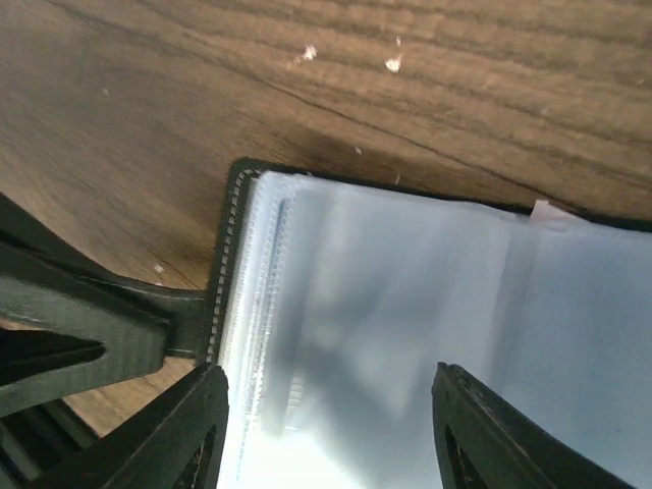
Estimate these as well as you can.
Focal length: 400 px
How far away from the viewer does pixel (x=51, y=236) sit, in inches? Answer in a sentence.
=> Along the camera's viewing axis, pixel (x=51, y=236) is 4.4 inches out.
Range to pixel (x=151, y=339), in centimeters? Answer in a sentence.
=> The z-distance from the camera to pixel (x=151, y=339) is 10.9 centimeters.
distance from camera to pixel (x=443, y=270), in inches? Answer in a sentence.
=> In this image, the depth of pixel (x=443, y=270) is roughly 4.5 inches.
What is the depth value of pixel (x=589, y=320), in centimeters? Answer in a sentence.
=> From the lens, pixel (x=589, y=320) is about 10.4 centimeters away.
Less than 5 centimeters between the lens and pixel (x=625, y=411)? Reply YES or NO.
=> NO
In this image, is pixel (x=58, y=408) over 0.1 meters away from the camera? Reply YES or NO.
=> YES
